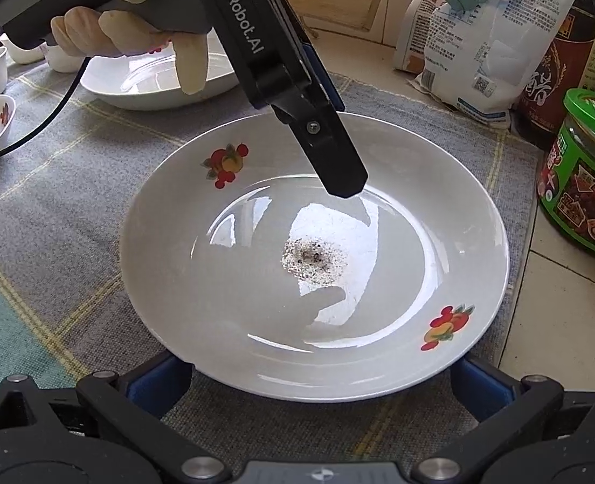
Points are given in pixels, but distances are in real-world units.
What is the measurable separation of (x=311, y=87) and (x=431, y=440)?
0.142m

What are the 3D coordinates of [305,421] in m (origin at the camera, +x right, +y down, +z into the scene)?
(0.002, 0.070, 0.147)

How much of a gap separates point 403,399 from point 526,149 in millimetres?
235

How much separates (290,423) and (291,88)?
122 millimetres

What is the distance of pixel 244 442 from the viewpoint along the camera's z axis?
0.142 meters

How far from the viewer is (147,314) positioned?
0.128m

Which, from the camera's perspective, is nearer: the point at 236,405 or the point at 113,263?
the point at 236,405

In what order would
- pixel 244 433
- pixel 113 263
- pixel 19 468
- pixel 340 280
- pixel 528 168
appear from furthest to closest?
pixel 528 168
pixel 113 263
pixel 340 280
pixel 244 433
pixel 19 468

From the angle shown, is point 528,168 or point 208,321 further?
point 528,168

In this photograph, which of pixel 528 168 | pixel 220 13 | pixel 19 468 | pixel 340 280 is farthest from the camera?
pixel 528 168

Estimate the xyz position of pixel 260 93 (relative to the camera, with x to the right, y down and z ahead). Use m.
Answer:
(-0.011, -0.044, 0.114)

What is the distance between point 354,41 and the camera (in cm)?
43.7

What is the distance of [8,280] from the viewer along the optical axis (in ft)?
0.636

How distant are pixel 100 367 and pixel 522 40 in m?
0.343

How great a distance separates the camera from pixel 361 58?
15.66 inches

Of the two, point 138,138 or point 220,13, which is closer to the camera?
point 220,13

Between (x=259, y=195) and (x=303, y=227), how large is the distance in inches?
1.23

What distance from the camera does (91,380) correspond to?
82 millimetres

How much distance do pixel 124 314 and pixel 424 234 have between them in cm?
14.8

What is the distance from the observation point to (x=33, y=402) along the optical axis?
66 millimetres

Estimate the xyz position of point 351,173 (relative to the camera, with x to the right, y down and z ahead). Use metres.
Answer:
(0.021, -0.028, 0.160)

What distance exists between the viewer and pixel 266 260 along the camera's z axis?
0.578 ft

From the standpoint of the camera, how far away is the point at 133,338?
6.82 inches
